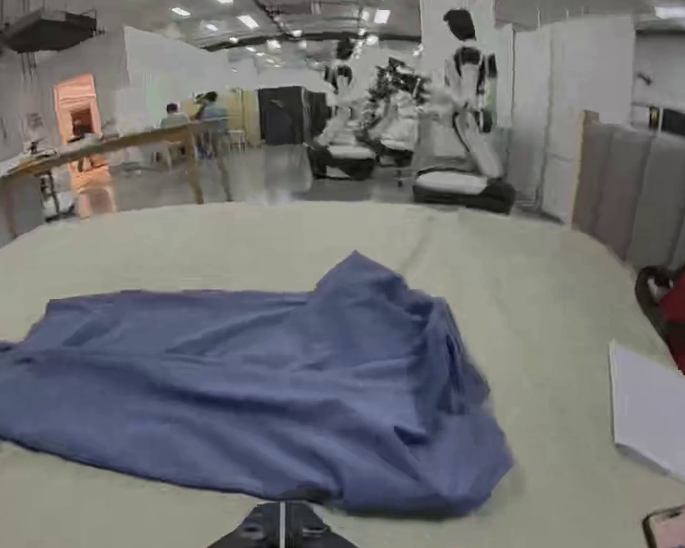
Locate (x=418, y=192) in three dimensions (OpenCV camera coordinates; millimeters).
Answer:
(543, -589, 2529)

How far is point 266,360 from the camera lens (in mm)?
383

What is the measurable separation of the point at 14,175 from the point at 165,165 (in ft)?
16.137

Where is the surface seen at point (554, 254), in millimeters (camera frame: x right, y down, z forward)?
(496, -67, 768)

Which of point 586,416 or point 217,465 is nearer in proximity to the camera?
point 217,465

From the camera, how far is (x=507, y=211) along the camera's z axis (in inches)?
93.90

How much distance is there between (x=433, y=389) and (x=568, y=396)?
6.94 inches

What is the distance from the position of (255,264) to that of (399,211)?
50.9 centimetres

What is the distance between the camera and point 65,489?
207 millimetres

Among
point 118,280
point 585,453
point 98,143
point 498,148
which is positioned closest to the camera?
point 585,453

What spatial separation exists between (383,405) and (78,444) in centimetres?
30.2

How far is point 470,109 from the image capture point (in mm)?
2195

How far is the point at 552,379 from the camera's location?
379 mm

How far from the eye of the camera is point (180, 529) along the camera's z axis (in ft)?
0.648

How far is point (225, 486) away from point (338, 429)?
0.109 m

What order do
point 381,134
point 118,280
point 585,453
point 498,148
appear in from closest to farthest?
point 585,453 → point 118,280 → point 498,148 → point 381,134

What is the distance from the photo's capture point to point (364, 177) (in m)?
3.821

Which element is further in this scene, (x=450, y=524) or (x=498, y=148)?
(x=498, y=148)

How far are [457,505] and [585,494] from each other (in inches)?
5.31

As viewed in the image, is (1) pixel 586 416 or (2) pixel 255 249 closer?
(1) pixel 586 416

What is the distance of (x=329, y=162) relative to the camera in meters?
3.716

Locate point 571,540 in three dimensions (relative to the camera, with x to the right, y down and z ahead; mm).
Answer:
(198, 194, 199)

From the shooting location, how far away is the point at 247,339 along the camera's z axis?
1.386 feet
